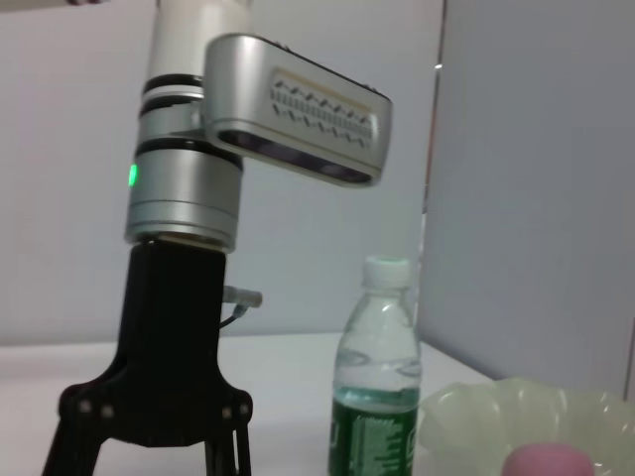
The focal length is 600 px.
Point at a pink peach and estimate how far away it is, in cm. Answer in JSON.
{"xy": [548, 461], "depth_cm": 41.3}
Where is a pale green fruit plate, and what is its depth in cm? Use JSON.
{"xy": [496, 411], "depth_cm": 52.7}
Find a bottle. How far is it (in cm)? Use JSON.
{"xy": [377, 377], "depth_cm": 38.8}
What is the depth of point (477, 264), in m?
0.79
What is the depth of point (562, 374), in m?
0.65
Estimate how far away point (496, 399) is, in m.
0.53
